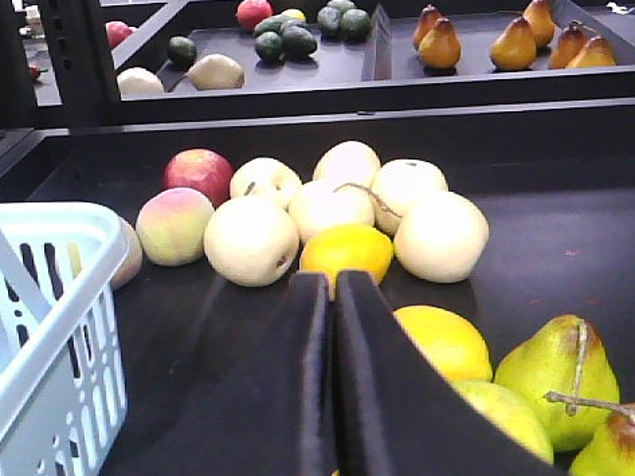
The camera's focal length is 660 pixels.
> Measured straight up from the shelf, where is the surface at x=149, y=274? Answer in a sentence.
Relative to the shelf, the height of the surface at x=149, y=274 is 0.000 metres.
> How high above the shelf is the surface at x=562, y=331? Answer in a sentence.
Measured up from the shelf, the surface at x=562, y=331 is at 0.083 metres.
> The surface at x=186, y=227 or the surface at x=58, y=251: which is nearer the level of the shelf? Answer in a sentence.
Of the surface at x=186, y=227 and the surface at x=58, y=251, the surface at x=186, y=227 is lower.
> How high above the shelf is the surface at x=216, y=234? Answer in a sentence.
Measured up from the shelf, the surface at x=216, y=234 is at 0.059 metres.
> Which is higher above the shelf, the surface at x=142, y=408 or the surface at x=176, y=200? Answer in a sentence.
The one that's higher is the surface at x=176, y=200.
